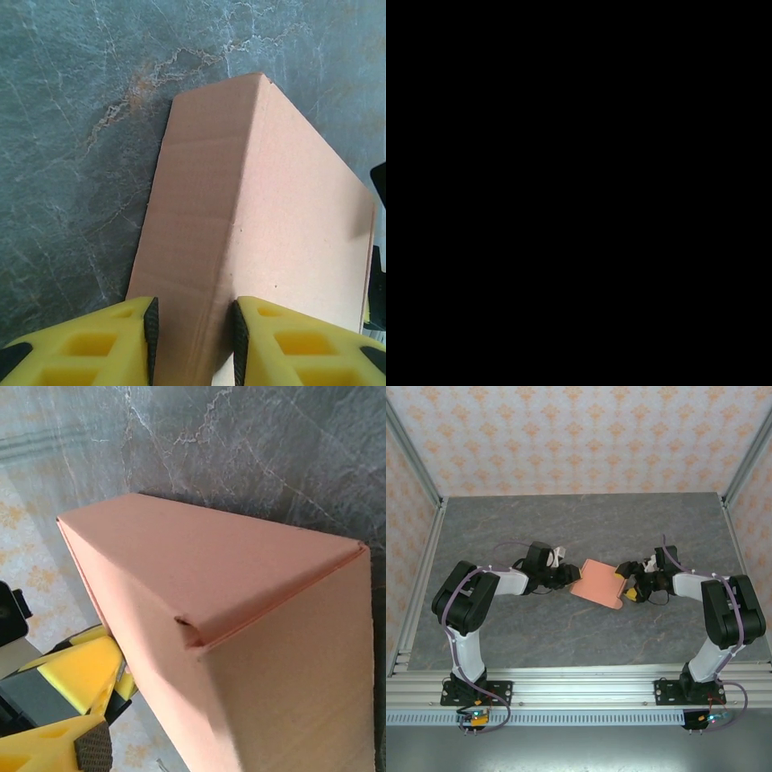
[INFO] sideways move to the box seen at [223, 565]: left 5 millimetres
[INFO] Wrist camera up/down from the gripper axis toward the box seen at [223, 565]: up
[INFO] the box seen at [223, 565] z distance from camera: 77 millimetres
